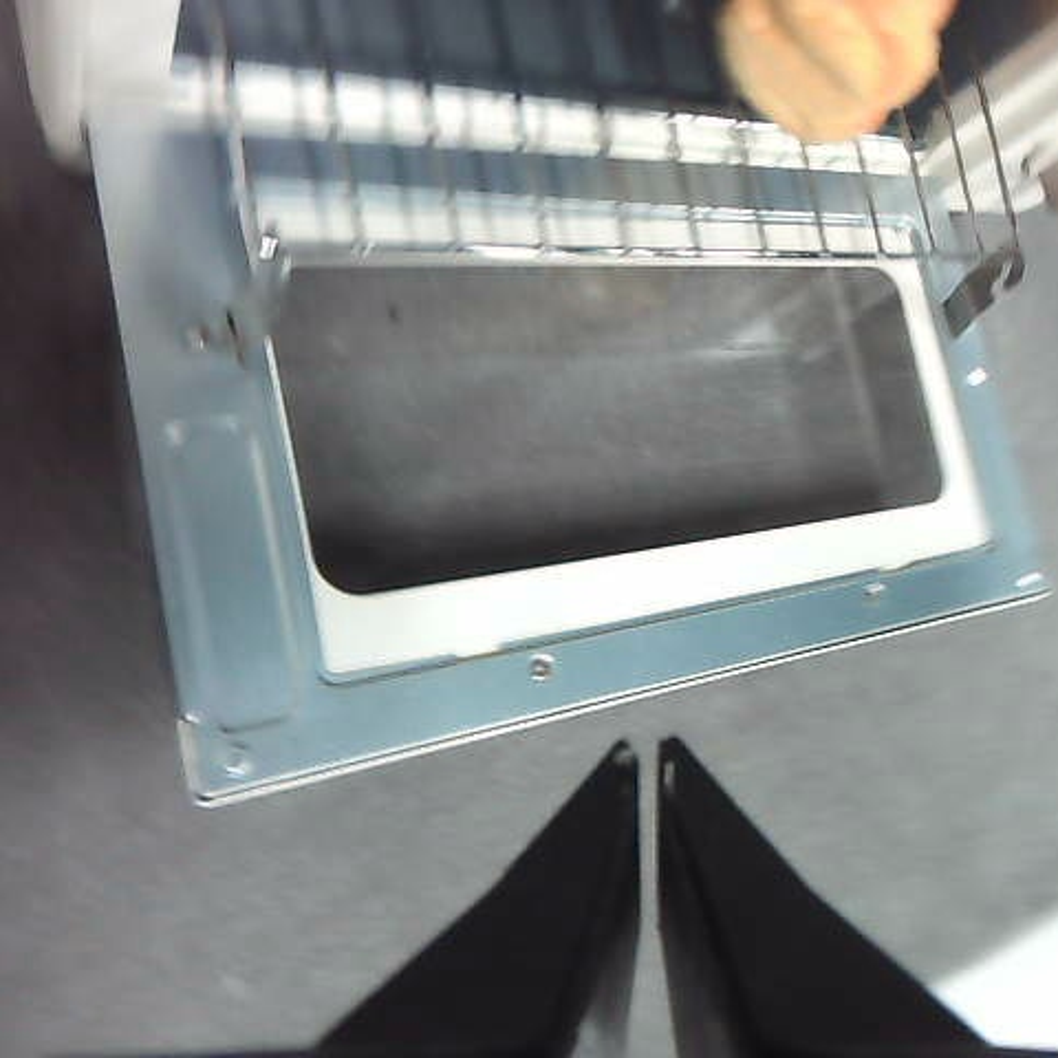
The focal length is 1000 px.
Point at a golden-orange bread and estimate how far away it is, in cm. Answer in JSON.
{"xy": [825, 67], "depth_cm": 27.1}
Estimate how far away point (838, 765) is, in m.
0.365
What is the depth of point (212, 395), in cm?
23.8
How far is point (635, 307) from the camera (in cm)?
35.7
